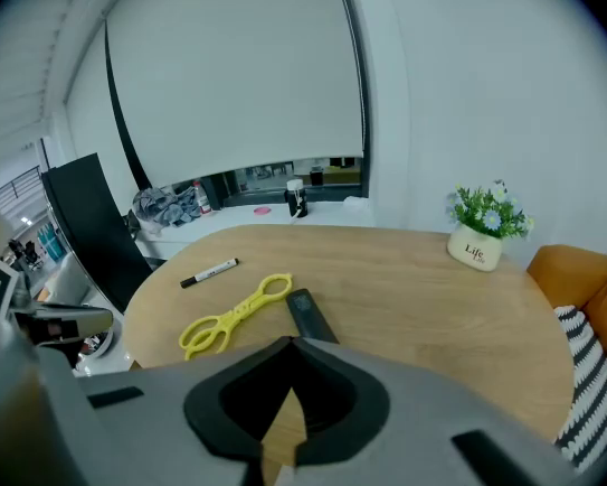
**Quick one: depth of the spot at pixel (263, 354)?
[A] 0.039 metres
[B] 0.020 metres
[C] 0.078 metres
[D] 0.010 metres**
C

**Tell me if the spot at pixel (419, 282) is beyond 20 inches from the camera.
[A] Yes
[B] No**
B

